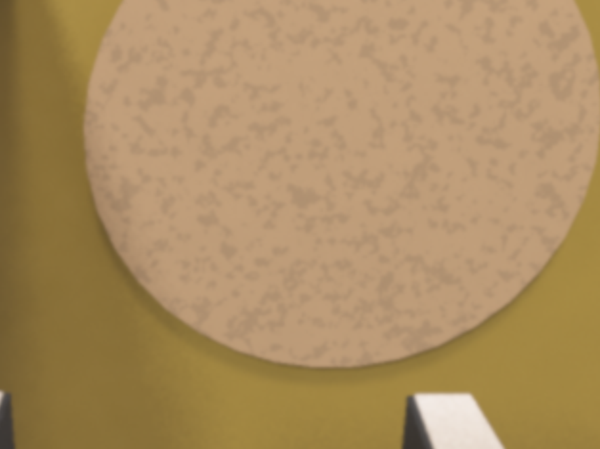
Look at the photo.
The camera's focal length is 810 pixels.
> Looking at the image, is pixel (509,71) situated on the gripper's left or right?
Right.
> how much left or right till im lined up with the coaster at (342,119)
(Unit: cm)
2.5 centimetres right.
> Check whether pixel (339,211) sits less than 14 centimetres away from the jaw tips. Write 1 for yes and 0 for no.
1
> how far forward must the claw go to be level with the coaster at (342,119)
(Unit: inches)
2.6 inches.
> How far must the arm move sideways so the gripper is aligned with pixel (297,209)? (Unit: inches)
0.6 inches right.
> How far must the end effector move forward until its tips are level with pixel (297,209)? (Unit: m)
0.066 metres.
